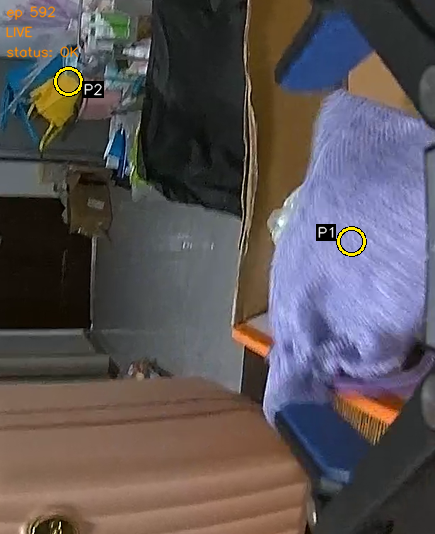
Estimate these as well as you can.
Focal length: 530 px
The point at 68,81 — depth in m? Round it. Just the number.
2.2

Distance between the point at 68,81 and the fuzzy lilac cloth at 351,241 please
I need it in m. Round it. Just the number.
2.3

